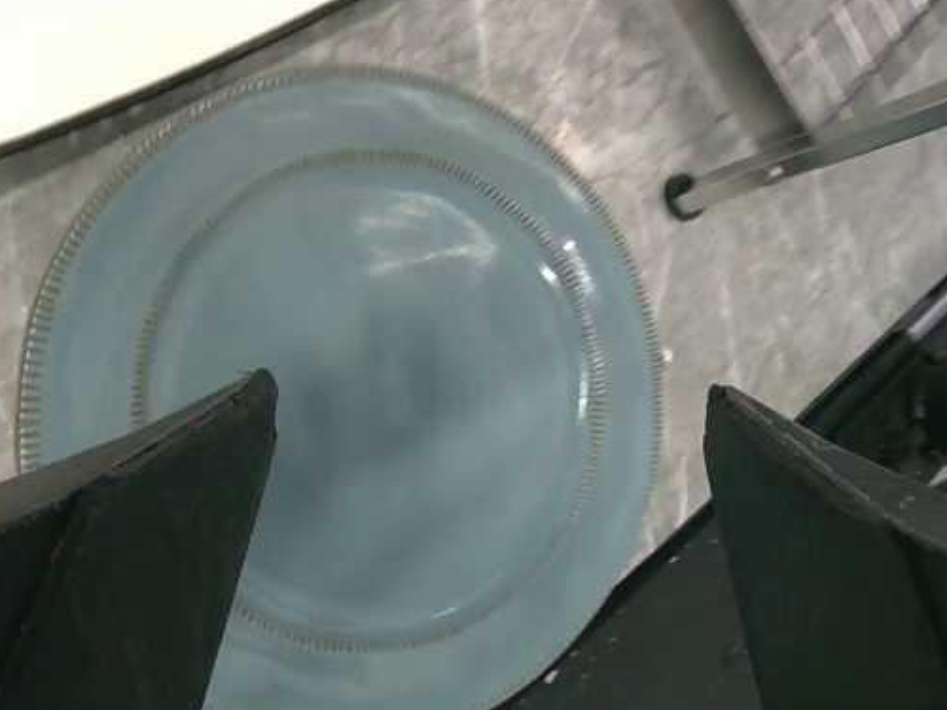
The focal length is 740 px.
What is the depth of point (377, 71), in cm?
25.6
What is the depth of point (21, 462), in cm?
18.9
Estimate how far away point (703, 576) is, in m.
0.349
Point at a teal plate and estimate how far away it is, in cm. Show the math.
Position in the image: (362, 233)
Edge pixels: (161, 131), (550, 660)
Size in the image = sqrt((550 - 161)^2 + (660 - 131)^2) = 657 px
True size: about 21.7 cm
Distance = focal length * true size / size in the image = 740 * 21.7 / 657 = 24.4 cm
